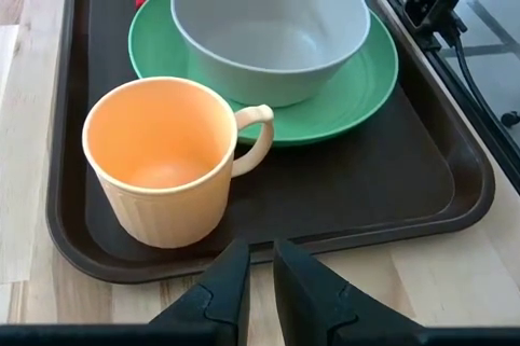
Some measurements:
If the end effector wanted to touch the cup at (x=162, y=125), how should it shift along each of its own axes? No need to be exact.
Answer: 2 in left, 1 in up and 6 in forward.
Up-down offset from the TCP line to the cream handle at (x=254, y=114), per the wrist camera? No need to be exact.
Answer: 1 in up.
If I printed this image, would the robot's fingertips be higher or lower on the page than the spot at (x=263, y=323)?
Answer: Higher.
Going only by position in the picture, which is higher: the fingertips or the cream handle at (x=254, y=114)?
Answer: The cream handle at (x=254, y=114).
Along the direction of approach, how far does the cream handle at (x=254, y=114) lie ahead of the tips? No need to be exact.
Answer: 5 in.
